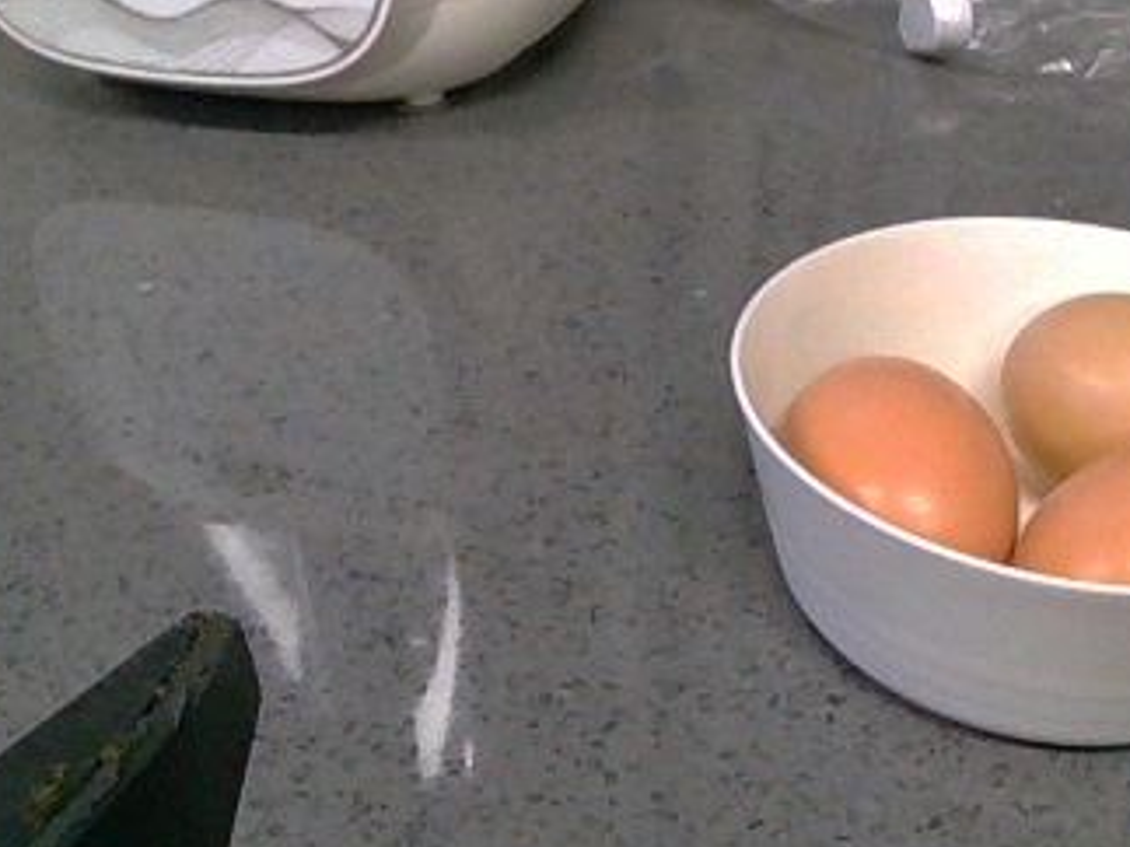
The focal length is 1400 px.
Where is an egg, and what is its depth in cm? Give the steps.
Pixel: (893, 435)
Edges: (804, 392), (1017, 499)
Span in pixels = sqrt((1017 - 804)**2 + (499 - 392)**2) = 238 px
Physical span ~ 4.2 cm
Depth = focal length * physical span / span in pixels = 1400 * 4.2 / 238 = 24.7 cm
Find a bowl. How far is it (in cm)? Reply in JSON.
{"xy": [1009, 652], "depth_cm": 20.7}
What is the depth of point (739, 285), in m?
0.367
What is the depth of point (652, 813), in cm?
21.6
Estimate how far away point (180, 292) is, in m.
0.359
